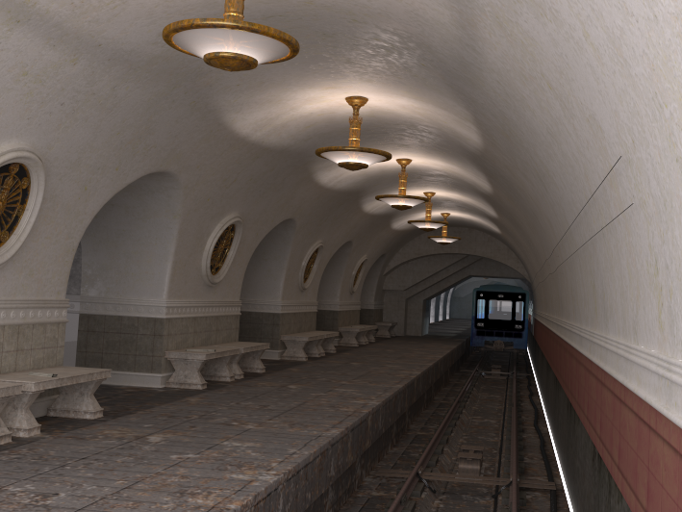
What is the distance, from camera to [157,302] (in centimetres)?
1228

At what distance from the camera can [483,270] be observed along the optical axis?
105ft

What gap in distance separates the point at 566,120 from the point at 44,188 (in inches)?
206

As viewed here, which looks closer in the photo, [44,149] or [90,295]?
[44,149]

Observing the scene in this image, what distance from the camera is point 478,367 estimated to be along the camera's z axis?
2946cm

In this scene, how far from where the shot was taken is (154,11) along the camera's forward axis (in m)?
7.46

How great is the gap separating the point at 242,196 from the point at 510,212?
5.84 meters

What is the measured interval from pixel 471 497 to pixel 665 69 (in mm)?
9206

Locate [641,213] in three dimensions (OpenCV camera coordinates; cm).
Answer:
(148, -21, 411)

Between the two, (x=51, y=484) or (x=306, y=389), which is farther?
(x=306, y=389)

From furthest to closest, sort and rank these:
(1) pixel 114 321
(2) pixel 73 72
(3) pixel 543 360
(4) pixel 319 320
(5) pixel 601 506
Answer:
(4) pixel 319 320, (3) pixel 543 360, (1) pixel 114 321, (2) pixel 73 72, (5) pixel 601 506

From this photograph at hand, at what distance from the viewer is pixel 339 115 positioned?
1210 centimetres

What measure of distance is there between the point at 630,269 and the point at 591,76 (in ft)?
3.99

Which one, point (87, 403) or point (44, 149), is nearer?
point (44, 149)

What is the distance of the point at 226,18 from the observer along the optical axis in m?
6.37

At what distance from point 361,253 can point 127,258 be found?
13.0m

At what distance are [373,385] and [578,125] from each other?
9.09m

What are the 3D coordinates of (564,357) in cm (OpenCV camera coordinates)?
(307, 140, 1160)

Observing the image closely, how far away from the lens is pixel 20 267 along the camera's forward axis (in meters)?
8.69

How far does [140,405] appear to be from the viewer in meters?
10.3

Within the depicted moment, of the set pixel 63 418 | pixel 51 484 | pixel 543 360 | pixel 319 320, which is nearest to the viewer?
pixel 51 484

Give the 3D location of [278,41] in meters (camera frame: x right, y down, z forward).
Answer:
(-0.45, -1.55, 6.21)

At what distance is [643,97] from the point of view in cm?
333
